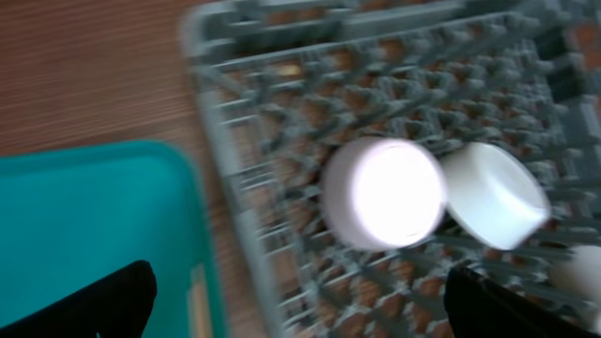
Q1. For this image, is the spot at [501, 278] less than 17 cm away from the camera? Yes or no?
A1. No.

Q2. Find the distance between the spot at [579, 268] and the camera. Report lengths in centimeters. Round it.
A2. 36 cm.

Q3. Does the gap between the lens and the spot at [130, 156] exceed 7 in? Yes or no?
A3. Yes.

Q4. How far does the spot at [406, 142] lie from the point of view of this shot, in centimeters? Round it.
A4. 29 cm.

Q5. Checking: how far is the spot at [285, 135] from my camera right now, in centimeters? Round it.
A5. 33 cm.

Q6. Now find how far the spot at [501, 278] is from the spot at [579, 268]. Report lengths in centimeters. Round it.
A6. 8 cm.

